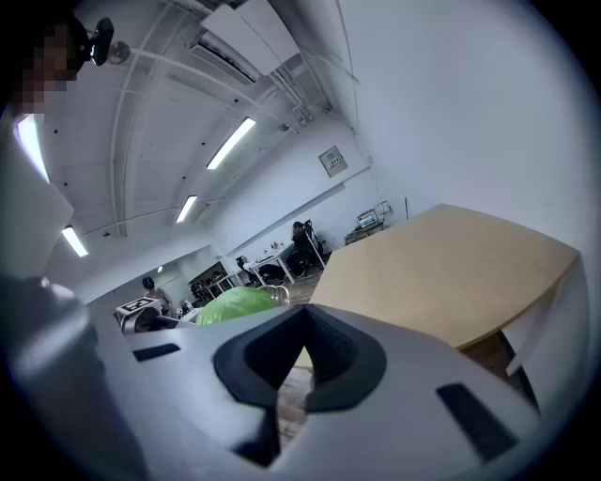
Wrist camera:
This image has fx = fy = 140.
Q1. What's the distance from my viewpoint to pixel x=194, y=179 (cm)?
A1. I'd estimate 280.0 cm.

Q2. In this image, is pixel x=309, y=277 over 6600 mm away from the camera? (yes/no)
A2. No.

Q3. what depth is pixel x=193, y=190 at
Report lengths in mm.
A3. The camera is 3100 mm from pixel x=193, y=190.

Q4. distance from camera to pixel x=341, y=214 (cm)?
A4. Looks like 312.0 cm.

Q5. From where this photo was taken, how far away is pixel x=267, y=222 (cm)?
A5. Depth: 376.0 cm.

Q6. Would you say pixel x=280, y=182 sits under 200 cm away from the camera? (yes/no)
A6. No.

